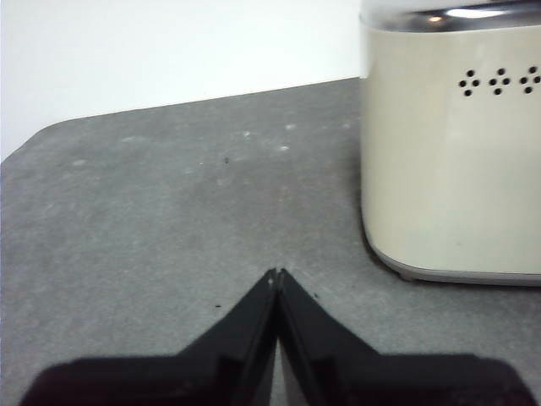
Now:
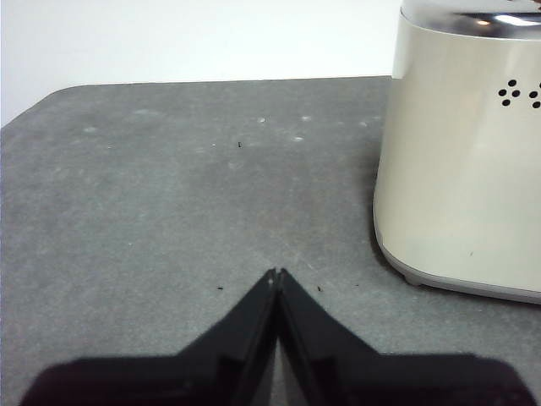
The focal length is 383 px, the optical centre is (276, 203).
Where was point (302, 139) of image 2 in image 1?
[287, 147]
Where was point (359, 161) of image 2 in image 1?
[346, 163]
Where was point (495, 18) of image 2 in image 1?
[447, 13]
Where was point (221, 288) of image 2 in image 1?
[218, 306]
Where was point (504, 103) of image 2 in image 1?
[466, 93]
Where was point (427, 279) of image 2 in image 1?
[421, 274]
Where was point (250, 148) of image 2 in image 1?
[237, 163]
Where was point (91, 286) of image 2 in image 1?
[90, 318]
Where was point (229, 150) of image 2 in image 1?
[217, 167]
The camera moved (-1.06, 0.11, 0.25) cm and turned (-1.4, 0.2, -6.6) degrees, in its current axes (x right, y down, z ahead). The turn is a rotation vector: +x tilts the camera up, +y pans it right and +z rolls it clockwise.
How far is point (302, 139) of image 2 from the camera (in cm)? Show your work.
In image 1: (287, 147)
Lens distortion: small
With the camera's turn undone = (287, 147) rotated by (1.4, -0.2, 6.6) degrees = (293, 139)
Shift in x = 293 − 302 = -9 px, too small to triangulate
Depth by eye ≈ 48.7 cm
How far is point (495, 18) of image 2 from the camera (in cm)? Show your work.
In image 1: (447, 13)
Lens distortion: small
With the camera's turn undone = (447, 13) rotated by (1.4, -0.2, 6.6) degrees = (469, 23)
Shift in x = 469 − 495 = -26 px
Pixels from centre = 469 − 276 = 193 px
Depth = (focal length × move right − pixels from centre × move ahead) ÷ shift = (383 × (-1.06) − 193 × 0.25) ÷ (-26) = (-405.98 − 48.25) ÷ (-26) = -454.23 ÷ (-26) = 17.5 cm
